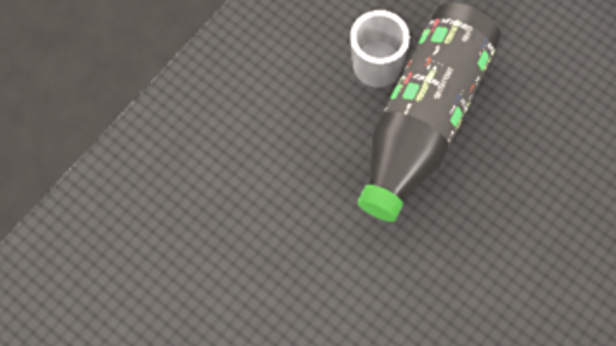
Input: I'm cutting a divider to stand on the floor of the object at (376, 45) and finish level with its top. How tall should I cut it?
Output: 4.2 cm
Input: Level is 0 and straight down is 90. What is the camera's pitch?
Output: 72°
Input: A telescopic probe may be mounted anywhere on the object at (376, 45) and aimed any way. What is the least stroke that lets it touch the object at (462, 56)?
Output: 0.5 cm
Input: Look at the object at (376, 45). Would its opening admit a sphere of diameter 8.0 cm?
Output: nope
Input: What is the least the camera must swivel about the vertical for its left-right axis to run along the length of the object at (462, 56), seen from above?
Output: 63°
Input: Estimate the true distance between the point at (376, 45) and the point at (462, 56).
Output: 8.4 cm
